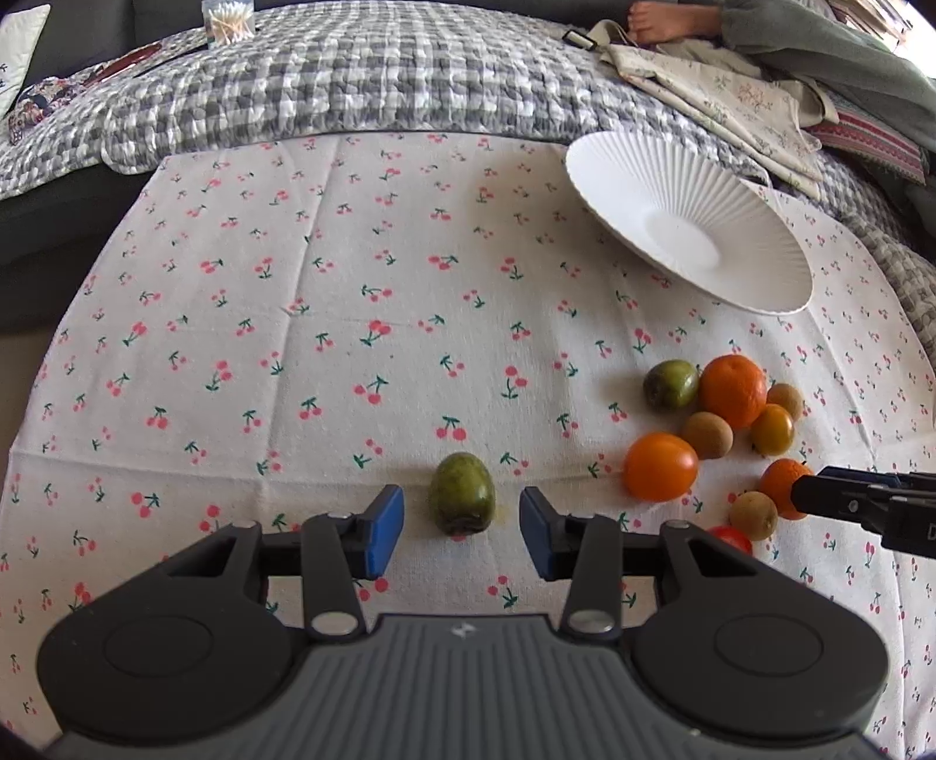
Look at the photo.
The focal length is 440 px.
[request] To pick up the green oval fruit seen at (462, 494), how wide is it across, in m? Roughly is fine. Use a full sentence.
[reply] Measured across, the green oval fruit seen at (462, 494) comes to 0.03 m.
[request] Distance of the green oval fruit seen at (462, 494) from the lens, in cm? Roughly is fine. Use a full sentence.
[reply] In this image, the depth of the green oval fruit seen at (462, 494) is roughly 17 cm.
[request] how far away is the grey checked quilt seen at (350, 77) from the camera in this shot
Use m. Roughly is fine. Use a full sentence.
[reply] The grey checked quilt seen at (350, 77) sits 0.31 m from the camera.
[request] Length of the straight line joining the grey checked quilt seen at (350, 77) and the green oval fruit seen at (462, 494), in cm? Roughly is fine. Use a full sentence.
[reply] The real-world distance between the grey checked quilt seen at (350, 77) and the green oval fruit seen at (462, 494) is approximately 38 cm.
